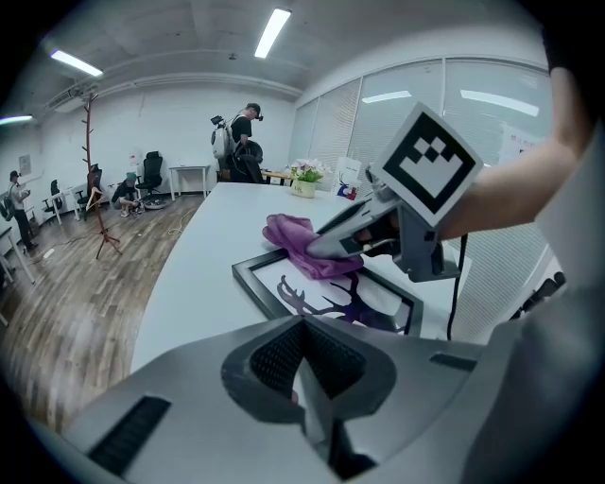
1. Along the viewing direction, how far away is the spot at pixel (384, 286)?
approximately 18.0 centimetres
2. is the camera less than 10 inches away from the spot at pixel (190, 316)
yes
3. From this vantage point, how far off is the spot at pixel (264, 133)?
approximately 291.3 centimetres
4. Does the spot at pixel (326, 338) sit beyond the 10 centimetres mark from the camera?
no
